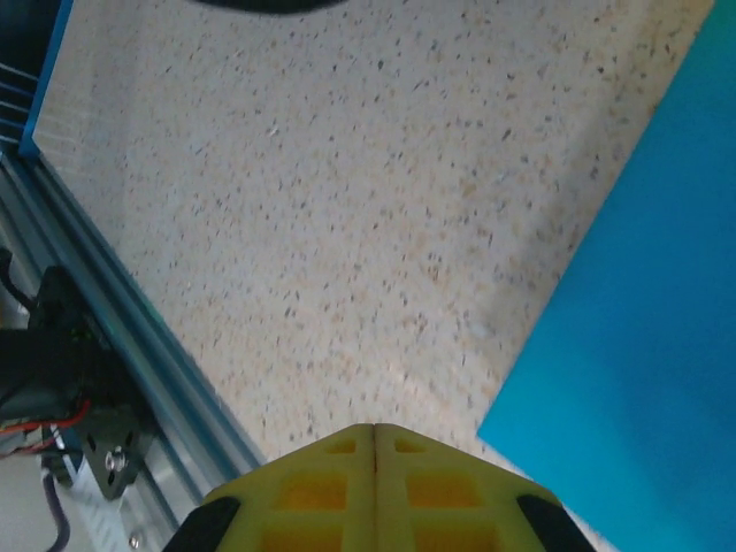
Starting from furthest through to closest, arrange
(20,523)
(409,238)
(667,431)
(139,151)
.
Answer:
(20,523) → (139,151) → (409,238) → (667,431)

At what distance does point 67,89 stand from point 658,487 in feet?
1.692

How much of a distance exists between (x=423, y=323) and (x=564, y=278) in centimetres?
5.7

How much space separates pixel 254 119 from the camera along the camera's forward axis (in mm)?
253

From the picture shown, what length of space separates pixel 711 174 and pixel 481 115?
0.260 feet

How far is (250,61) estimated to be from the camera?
0.259 metres

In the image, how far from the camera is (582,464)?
5.64 inches

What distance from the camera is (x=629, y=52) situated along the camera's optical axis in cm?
14.6

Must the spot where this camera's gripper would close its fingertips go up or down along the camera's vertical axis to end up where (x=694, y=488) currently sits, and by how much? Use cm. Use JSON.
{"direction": "down", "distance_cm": 2.4}

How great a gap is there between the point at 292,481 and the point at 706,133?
0.147 m

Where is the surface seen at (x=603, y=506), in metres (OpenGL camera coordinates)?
(0.073, -0.071, -0.139)

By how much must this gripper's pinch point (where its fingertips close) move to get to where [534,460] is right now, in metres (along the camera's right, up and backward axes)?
(0.055, -0.027, -0.059)

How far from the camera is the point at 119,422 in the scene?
11.57 inches

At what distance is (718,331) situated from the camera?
126mm

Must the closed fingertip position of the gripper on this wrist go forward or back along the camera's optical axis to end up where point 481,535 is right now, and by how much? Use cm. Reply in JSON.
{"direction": "back", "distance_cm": 3.4}

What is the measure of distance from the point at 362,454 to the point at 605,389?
3.91 inches

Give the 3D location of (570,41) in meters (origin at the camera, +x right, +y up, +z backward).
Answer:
(0.071, 0.084, -0.157)

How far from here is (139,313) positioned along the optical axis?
0.308 meters

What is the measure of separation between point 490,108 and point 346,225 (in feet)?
0.260

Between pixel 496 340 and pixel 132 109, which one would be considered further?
pixel 132 109

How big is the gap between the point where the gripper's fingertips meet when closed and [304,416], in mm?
130

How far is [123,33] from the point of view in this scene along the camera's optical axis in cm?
35.3

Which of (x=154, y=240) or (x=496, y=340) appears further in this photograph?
(x=154, y=240)

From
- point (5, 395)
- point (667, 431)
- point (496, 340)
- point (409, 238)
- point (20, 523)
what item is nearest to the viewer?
point (667, 431)

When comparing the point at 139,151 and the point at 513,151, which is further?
the point at 139,151

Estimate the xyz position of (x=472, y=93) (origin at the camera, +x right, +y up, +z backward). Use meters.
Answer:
(0.041, 0.074, -0.177)

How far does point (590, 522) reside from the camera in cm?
14.1
